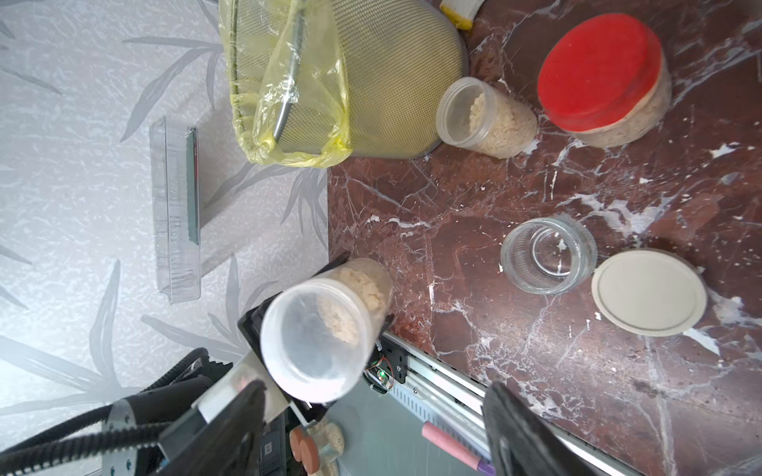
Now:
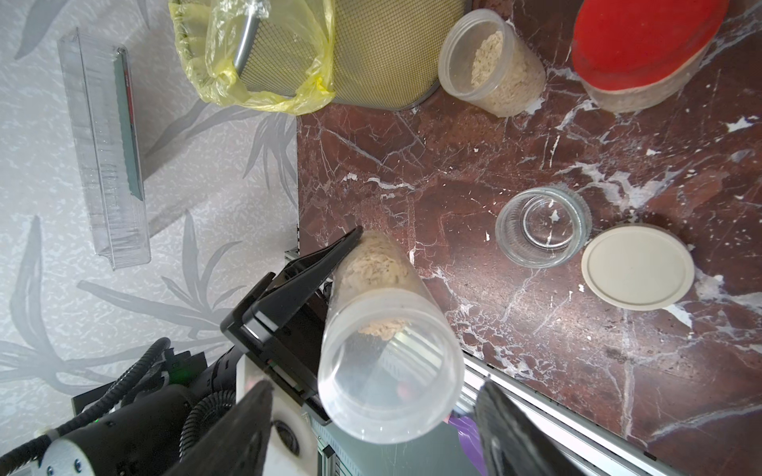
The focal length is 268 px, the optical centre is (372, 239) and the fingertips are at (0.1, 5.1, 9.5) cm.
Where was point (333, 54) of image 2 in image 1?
[349, 121]
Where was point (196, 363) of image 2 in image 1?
[224, 369]
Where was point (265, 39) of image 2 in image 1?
[296, 115]
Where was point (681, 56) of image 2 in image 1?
[630, 99]
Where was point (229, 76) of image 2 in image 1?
[269, 144]
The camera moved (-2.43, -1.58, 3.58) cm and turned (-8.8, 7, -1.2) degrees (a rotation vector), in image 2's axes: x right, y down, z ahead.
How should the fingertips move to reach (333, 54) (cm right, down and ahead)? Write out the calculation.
In image 1: (349, 121)
Lens distortion: small
Without the rotation = (349, 121) rotated by (8.8, -7, 1.2) degrees = (315, 64)
Shift in x = 315 - 333 = -18 px
Pixels from centre = 315 - 372 = -57 px
Depth = (focal length * move right - pixels from centre * move ahead) / shift = (268 * (-2.43) - (-57) * 3.58) / (-18) = (-651.24 - (-204.06)) / (-18) = -447.18 / (-18) = 24.8 cm
Right of the camera ≈ -3.6 cm
Down from the camera ≈ -16.0 cm
From the fingertips = (right, down, depth) - fingertips = (-3.6, -16.0, 24.8) - (0.1, 5.1, 9.5) = (-3.7, -21.1, 15.3) cm
Would the fingertips close on that exact spot? no
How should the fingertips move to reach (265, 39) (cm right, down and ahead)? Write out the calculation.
In image 1: (296, 115)
Lens distortion: small
Without the rotation = (296, 115) rotated by (8.8, -7, 1.2) degrees = (254, 51)
Shift in y = 51 - 39 = 12 px
Pixels from centre = 51 - 239 = -188 px
Depth = (focal length * move down - pixels from centre * move ahead) / shift = (268 * (-1.58) - (-188) * 3.58) / 12 = (-423.44 - (-673.04)) / 12 = 249.6 / 12 = 20.8 cm
Right of the camera ≈ -8.3 cm
Down from the camera ≈ -14.5 cm
From the fingertips = (right, down, depth) - fingertips = (-8.3, -14.5, 20.8) - (0.1, 5.1, 9.5) = (-8.4, -19.6, 11.3) cm
Would the fingertips close on that exact spot? no
